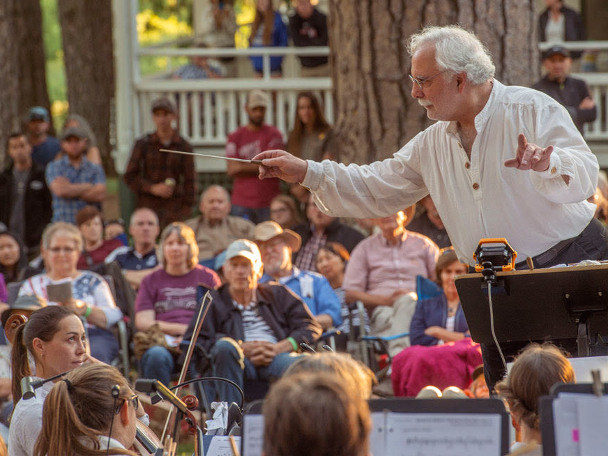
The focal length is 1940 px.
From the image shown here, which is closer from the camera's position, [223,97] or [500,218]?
[500,218]

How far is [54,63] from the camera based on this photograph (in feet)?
165

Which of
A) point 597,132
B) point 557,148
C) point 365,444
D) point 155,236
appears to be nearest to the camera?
point 365,444

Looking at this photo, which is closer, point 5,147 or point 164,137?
point 164,137

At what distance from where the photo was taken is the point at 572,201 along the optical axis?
679cm

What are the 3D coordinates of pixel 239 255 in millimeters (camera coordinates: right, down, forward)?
(-431, 184, 12954)

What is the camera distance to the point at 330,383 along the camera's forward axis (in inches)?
166

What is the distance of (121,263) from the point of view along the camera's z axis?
53.7ft

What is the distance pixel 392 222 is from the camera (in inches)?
574

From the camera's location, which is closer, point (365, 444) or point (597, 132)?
point (365, 444)

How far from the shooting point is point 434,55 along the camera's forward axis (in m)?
7.28

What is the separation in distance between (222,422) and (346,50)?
7424mm

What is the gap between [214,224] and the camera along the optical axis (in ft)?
56.9

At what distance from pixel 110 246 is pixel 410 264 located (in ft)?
12.5

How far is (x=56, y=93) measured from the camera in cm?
4967

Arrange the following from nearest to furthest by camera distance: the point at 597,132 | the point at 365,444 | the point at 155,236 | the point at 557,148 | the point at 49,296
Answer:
the point at 365,444 < the point at 557,148 < the point at 49,296 < the point at 155,236 < the point at 597,132

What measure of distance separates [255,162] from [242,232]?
976cm

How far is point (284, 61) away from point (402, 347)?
13304mm

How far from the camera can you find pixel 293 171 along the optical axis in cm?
771

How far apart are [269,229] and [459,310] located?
2500 millimetres

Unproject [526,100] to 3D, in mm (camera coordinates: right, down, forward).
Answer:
(834, -478, 7268)

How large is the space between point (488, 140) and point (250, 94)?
1222 centimetres

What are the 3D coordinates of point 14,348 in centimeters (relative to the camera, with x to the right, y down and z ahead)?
(-129, 53, 860)
